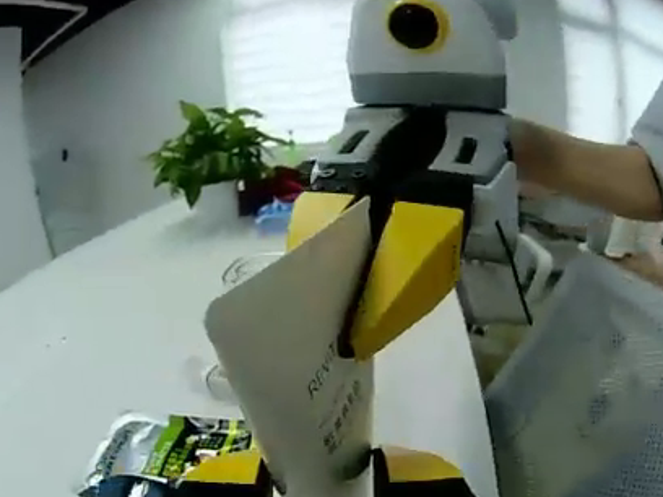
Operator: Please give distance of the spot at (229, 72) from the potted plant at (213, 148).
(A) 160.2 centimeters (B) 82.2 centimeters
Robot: (A) 160.2 centimeters
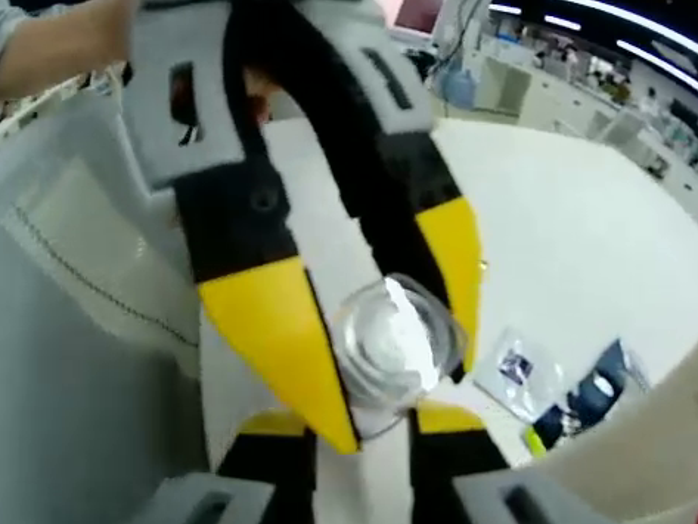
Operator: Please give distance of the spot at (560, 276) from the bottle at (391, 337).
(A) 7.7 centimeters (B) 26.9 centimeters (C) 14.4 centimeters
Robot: (B) 26.9 centimeters
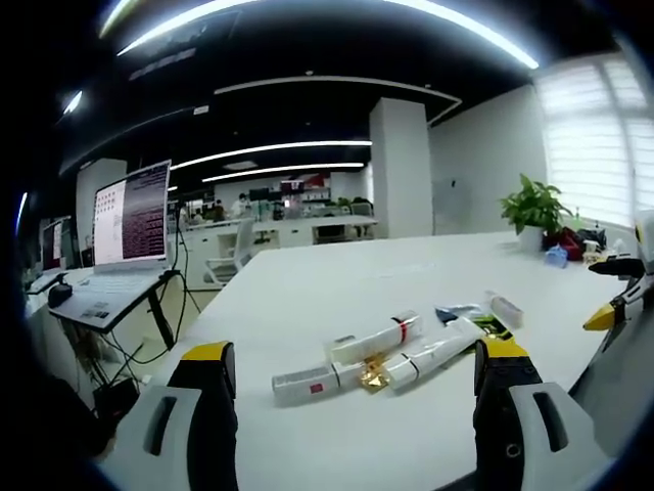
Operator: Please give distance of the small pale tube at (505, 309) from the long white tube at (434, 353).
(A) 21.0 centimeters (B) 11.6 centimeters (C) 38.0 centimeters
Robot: (A) 21.0 centimeters
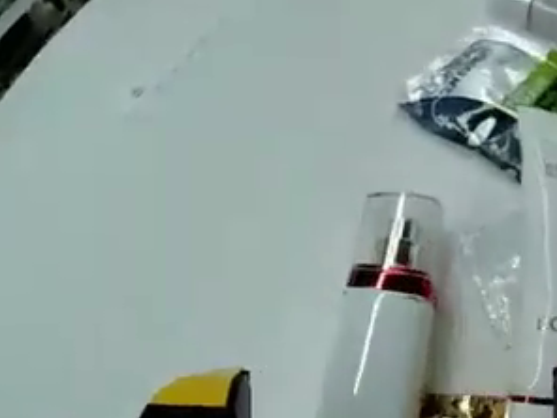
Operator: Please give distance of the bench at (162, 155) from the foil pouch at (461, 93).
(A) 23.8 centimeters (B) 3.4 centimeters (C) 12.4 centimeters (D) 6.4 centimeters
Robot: (A) 23.8 centimeters
